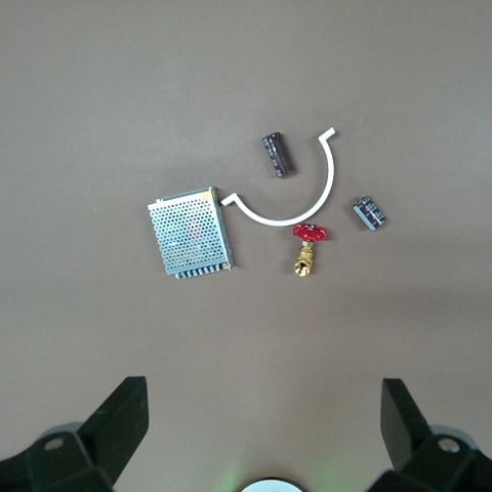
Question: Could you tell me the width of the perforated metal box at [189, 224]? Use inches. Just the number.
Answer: 4

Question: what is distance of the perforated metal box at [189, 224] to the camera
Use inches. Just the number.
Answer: 23

